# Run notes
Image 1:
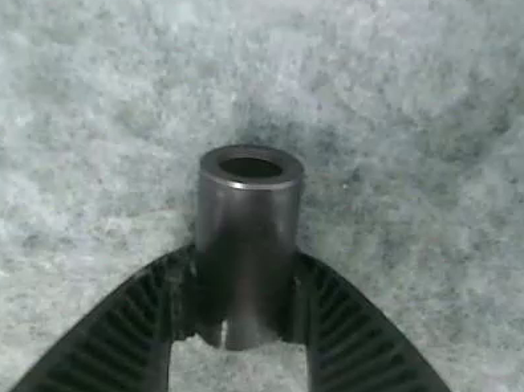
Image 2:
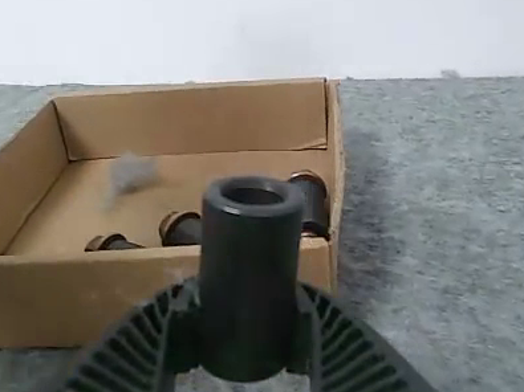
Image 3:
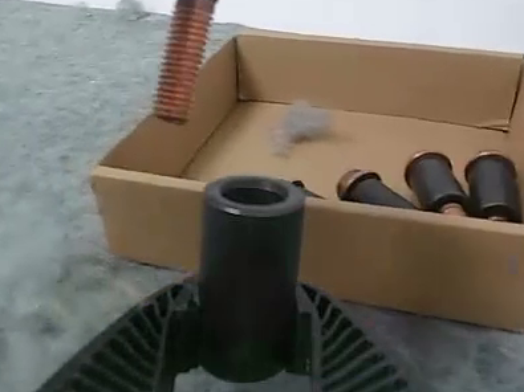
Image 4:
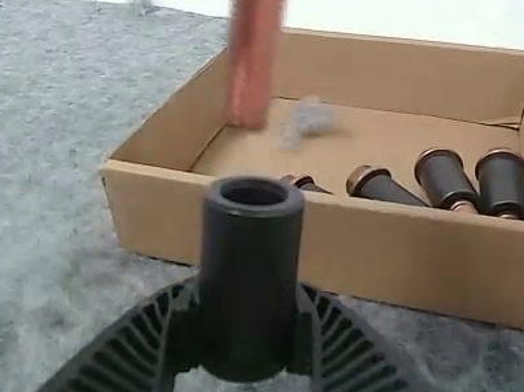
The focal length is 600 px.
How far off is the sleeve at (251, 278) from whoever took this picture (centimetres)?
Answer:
10.6
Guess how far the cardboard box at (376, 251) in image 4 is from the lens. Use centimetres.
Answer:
19.6
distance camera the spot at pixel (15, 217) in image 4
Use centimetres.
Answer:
26.6
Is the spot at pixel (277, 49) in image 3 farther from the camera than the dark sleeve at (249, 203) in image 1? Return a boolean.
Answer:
True
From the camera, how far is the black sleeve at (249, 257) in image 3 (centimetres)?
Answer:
10.9
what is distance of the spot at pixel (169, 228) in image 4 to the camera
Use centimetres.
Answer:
22.4
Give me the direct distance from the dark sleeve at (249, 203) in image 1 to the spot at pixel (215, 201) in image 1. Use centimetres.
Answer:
0.6
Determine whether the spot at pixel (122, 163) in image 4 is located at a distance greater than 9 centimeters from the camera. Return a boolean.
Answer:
True
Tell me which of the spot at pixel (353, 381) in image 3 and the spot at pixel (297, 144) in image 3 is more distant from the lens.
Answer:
spot at pixel (297, 144) in image 3
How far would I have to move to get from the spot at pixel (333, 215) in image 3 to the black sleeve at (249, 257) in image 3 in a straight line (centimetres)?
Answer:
8.7
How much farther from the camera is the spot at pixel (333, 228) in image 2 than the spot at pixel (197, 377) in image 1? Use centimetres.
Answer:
6.9
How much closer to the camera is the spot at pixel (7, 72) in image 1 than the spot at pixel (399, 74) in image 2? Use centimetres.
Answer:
30.6
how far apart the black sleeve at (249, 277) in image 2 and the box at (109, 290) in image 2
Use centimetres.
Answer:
11.5
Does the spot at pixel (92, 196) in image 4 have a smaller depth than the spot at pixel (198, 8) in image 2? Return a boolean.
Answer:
True
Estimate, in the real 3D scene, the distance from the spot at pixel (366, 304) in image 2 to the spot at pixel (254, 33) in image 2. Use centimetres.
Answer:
26.8
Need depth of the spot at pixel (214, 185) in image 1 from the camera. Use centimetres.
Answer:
10.1
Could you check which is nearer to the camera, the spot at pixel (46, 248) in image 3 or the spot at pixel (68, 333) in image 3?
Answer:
spot at pixel (68, 333) in image 3
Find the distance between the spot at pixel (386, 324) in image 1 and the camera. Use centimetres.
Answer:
10.1
